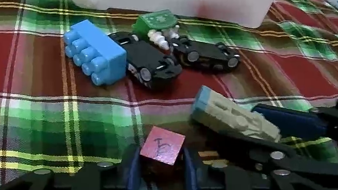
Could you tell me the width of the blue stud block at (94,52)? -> 2.9 centimetres
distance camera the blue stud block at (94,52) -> 18.4 centimetres
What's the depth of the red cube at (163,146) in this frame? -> 14.6 centimetres
